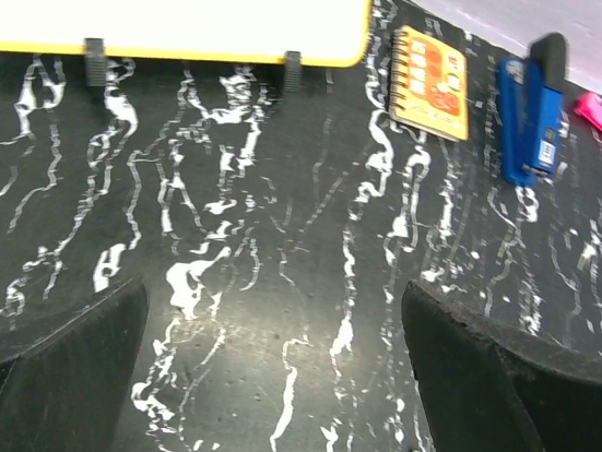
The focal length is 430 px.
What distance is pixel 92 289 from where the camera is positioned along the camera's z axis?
272 millimetres

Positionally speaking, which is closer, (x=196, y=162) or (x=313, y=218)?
(x=196, y=162)

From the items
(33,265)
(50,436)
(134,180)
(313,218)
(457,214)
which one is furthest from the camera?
(457,214)

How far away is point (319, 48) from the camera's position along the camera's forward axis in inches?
13.87

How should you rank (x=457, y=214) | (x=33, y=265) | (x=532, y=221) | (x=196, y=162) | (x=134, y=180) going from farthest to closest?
(x=532, y=221) > (x=457, y=214) > (x=196, y=162) > (x=134, y=180) > (x=33, y=265)

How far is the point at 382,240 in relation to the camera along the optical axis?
36.4cm

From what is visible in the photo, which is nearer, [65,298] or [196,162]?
[65,298]

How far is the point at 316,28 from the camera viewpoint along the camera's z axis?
0.347 meters

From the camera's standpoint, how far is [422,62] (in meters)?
0.424

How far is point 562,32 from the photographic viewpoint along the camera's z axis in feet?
1.606

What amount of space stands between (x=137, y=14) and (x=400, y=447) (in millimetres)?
364

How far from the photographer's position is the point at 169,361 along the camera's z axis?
0.277 m

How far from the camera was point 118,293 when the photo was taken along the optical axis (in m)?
0.124

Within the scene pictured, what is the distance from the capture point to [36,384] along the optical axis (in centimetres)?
8.0

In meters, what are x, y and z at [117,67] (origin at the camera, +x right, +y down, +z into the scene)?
(-0.140, -0.121, 0.321)

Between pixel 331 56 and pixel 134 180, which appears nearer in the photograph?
pixel 134 180

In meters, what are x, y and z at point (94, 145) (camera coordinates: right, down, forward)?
(-0.147, -0.057, 0.298)

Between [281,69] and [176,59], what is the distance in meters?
0.090

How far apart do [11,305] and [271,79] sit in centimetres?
26.0

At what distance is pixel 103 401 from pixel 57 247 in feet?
0.640

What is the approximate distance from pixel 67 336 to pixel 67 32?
26.0 cm

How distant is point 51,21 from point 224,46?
11.6cm

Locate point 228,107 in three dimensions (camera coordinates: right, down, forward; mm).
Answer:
(-58, -96, 346)
